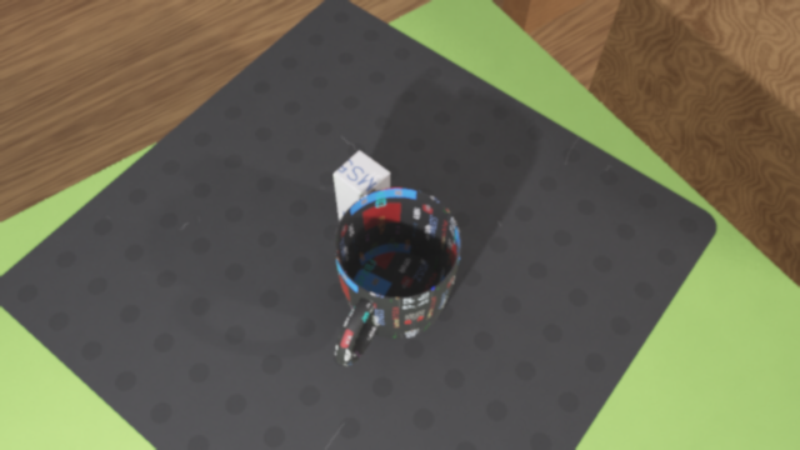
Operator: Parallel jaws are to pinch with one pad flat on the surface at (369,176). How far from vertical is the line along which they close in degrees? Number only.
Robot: 0
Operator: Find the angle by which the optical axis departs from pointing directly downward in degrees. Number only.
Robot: 30
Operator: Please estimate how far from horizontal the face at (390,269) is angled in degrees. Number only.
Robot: 0
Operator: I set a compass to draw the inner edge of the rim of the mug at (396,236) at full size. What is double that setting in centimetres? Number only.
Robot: 7
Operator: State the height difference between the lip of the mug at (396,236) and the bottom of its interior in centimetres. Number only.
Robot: 8
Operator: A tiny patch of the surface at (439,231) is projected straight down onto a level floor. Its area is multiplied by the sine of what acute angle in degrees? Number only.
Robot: 2
